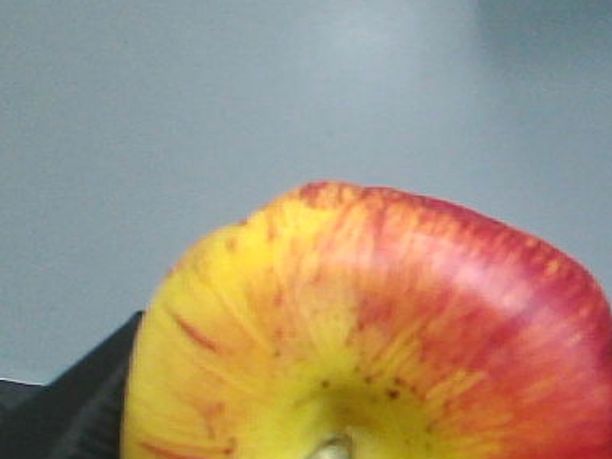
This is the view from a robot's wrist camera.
[INFO] the spot at (205, 359) distance to camera (m): 0.102
[INFO] the spot at (152, 215) camera depth (m): 1.242
[INFO] range the spot at (186, 357) to the spot at (377, 357) (m): 0.024
[INFO] est. distance the spot at (180, 369) to the spot at (205, 359) (m): 0.004
[INFO] farther from camera (the spot at (251, 112) vs the spot at (180, 369)): spot at (251, 112)
[INFO] depth at the spot at (186, 357) (m): 0.103
